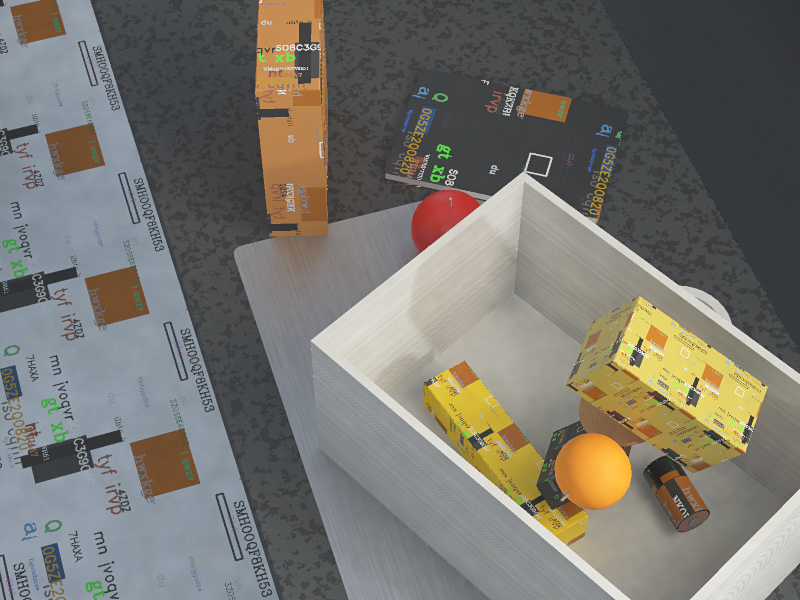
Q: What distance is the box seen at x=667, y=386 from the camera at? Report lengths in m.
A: Approximately 1.34 m.
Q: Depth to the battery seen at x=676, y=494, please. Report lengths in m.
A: Roughly 1.49 m from the viewpoint.
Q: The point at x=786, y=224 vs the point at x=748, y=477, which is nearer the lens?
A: The point at x=748, y=477.
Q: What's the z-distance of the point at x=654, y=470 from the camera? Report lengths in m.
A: Around 1.50 m.
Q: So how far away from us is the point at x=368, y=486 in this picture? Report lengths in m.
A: Looks like 1.52 m.
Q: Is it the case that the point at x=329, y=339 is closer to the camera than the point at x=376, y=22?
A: Yes
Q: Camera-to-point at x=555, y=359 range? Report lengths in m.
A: Depth: 1.61 m.
